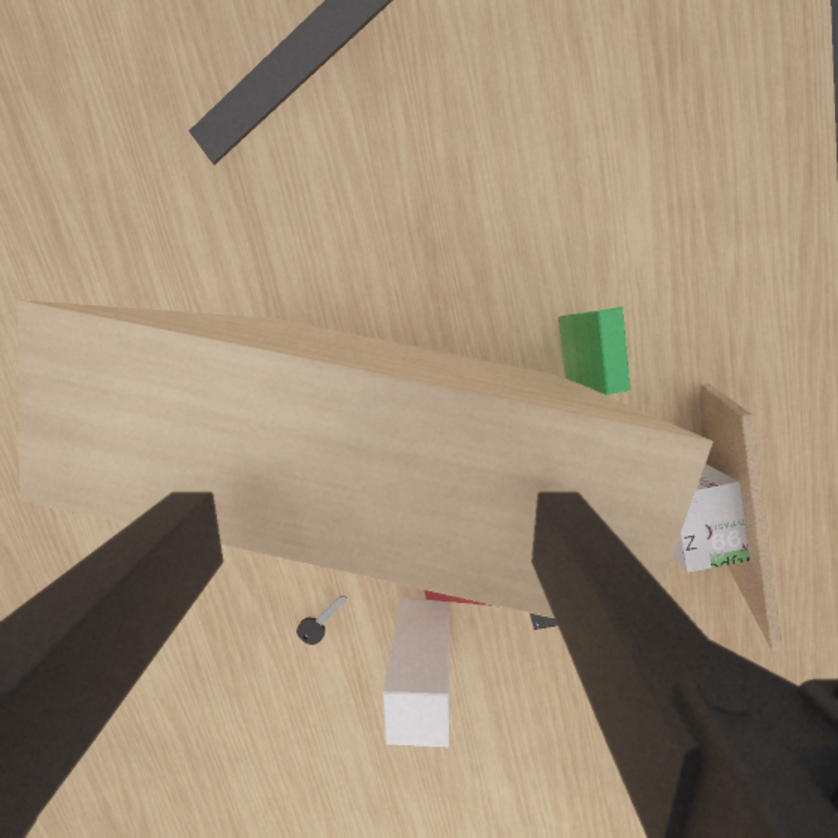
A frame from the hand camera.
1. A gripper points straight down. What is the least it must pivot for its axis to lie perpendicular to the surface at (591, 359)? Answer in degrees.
90
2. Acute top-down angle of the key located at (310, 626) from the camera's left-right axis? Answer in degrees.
47
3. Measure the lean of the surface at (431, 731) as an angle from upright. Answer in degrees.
90
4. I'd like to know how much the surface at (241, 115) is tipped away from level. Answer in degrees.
0
